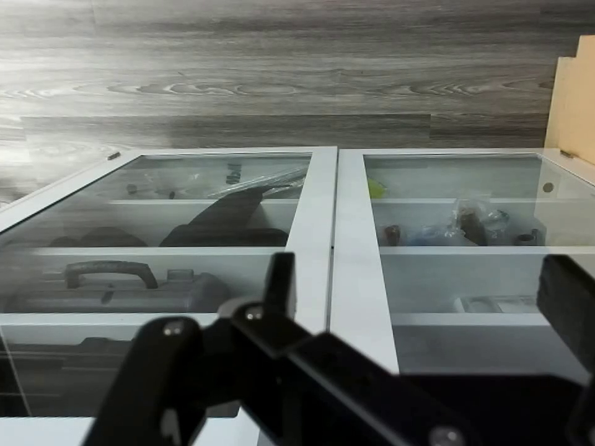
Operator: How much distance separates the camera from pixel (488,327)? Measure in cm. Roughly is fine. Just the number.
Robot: 55
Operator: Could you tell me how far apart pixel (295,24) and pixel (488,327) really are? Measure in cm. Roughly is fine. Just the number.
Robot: 105
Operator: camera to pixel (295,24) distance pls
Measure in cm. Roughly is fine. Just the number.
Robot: 130
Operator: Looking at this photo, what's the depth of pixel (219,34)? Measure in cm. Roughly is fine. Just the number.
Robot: 133
